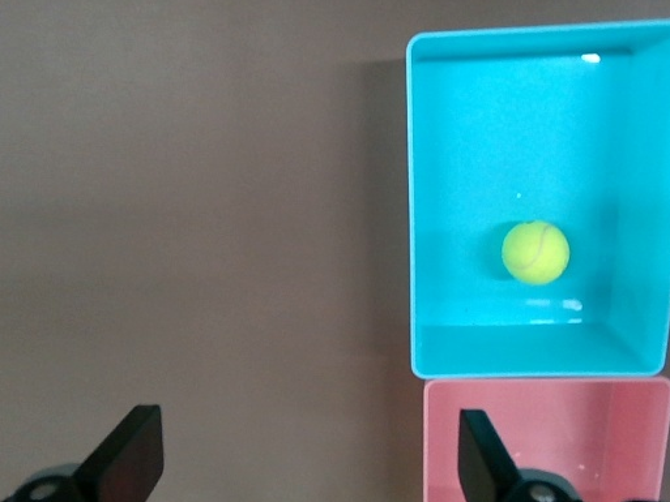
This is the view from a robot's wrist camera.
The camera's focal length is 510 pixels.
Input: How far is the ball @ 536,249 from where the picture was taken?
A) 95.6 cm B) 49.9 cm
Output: B) 49.9 cm
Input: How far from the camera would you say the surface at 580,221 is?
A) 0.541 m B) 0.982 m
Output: A) 0.541 m
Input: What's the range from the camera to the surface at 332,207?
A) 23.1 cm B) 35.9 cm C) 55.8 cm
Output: C) 55.8 cm
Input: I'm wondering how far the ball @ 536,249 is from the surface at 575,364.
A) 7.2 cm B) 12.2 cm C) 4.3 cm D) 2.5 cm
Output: B) 12.2 cm
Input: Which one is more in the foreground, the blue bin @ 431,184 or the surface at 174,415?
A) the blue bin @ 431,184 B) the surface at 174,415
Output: A) the blue bin @ 431,184
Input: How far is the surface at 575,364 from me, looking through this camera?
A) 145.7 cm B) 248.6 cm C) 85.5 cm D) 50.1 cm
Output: D) 50.1 cm
